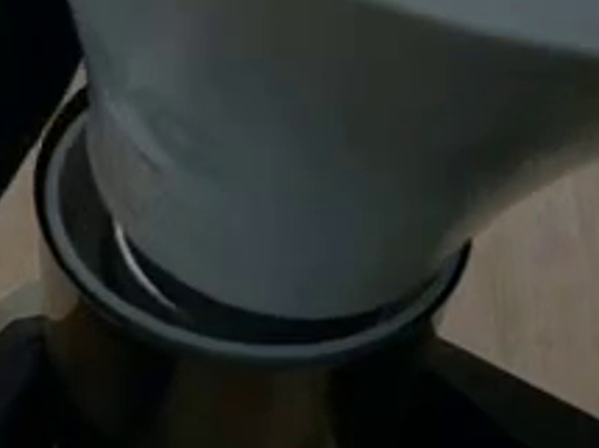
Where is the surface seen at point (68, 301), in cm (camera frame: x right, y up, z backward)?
(-2.1, -0.7, -8.1)

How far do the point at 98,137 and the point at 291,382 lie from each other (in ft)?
0.091

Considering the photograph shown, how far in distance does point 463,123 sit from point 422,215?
13 millimetres

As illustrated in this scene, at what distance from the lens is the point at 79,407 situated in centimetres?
9.1

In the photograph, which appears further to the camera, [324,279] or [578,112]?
[324,279]

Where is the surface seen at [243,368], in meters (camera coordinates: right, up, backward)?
(-0.005, -0.012, -0.077)

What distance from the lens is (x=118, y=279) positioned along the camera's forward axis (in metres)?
0.079

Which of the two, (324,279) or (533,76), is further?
(324,279)

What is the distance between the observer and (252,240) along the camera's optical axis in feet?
0.218

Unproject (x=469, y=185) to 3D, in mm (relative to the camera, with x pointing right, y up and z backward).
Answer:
(10, 2, -59)

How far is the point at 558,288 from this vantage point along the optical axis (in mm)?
189

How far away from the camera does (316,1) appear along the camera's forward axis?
43mm

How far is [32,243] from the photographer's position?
0.176 meters

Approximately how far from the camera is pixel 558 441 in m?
0.079

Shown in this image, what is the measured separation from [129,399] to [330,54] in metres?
0.050

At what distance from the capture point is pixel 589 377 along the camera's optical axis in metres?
0.174

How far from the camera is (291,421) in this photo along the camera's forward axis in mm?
85

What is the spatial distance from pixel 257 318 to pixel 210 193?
0.058 feet
